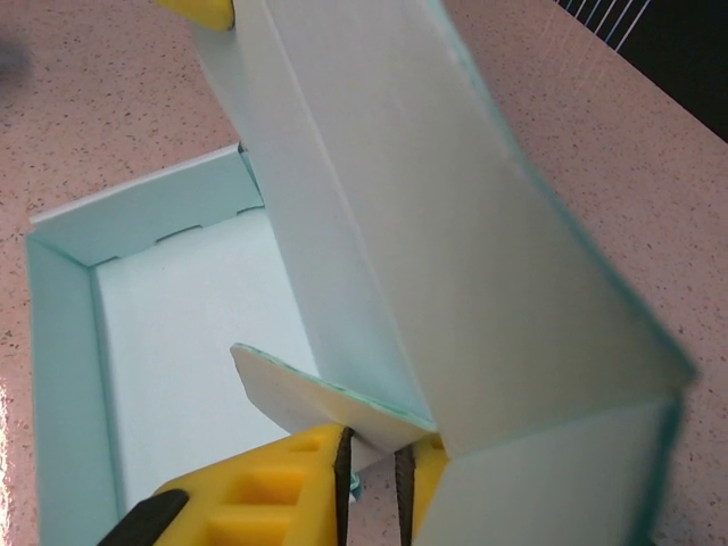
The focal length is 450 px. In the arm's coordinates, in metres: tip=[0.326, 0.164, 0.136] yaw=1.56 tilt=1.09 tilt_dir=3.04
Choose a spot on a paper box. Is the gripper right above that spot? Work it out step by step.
Paper box: at (411, 266)
Spot straight below the gripper: (372, 443)
Offset right in the picture ≈ 0.001 m
Offset up in the picture ≈ 0.019 m
Picture right, in the arm's axes = (cos(yaw), sin(yaw)) = (cos(1.56), sin(1.56)) = (0.011, 1.000)
Picture up, in the arm's axes = (-sin(yaw), cos(yaw)) = (-1.000, 0.011)
Move = offset right × picture right + offset up × picture up = 0.001 × (0.011, 1.000) + 0.019 × (-1.000, 0.011) = (-0.019, 0.001) m
Goal = tip + move = (0.326, 0.164) + (-0.019, 0.001) = (0.307, 0.165) m
Distance to move = √((-0.019)² + 0.001²) = 0.019 m
Lined up (within 0.02 m)? 0.019 < 0.02, so yes
